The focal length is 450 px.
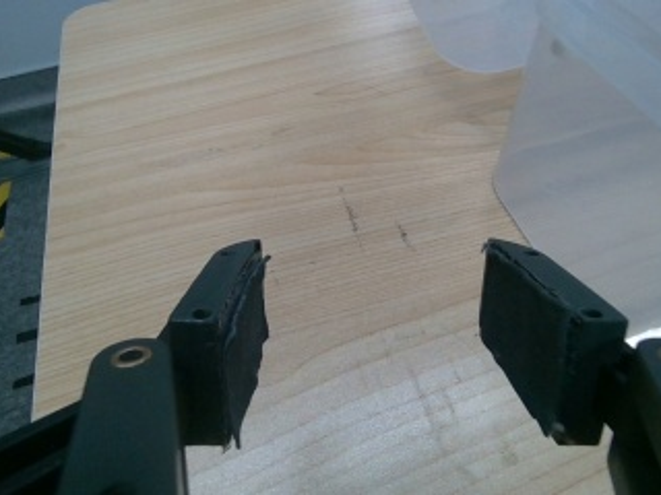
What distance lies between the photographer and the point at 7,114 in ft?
4.162

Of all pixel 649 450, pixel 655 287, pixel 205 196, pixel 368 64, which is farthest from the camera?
pixel 368 64

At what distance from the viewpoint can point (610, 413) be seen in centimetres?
7.3

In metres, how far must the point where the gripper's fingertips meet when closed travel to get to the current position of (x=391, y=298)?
0.086

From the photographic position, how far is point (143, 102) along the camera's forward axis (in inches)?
11.19

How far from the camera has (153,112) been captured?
278 mm

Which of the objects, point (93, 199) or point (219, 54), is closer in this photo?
point (93, 199)

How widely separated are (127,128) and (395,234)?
0.580 ft

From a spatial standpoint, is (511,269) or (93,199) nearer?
(511,269)

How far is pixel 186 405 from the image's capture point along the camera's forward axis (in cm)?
7.4

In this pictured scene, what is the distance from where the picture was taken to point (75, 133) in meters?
0.270

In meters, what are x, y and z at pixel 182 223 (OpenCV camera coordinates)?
(-0.075, -0.012, 0.226)

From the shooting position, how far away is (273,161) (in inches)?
9.77

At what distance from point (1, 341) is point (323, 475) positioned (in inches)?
37.45

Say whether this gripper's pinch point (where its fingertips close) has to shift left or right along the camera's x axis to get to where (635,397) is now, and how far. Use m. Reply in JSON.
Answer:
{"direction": "right", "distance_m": 0.037}

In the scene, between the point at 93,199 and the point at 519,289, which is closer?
the point at 519,289

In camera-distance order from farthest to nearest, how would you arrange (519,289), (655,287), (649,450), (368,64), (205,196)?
(368,64)
(205,196)
(655,287)
(519,289)
(649,450)

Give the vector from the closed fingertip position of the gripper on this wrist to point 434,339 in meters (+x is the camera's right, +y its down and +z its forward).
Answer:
(0.034, 0.030, 0.070)

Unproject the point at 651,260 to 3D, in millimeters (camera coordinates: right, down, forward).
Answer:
(104, 4, 145)

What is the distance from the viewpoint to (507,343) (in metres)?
0.095

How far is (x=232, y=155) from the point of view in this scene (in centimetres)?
25.3

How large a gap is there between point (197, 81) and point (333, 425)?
235mm

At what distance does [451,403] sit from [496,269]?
8.7cm

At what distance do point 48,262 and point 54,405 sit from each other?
0.074 m

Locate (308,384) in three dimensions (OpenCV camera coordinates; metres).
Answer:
(-0.009, 0.054, 0.176)

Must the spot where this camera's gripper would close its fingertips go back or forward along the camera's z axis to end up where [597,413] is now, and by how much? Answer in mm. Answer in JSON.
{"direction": "back", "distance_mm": 38}

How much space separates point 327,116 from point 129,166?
0.386ft
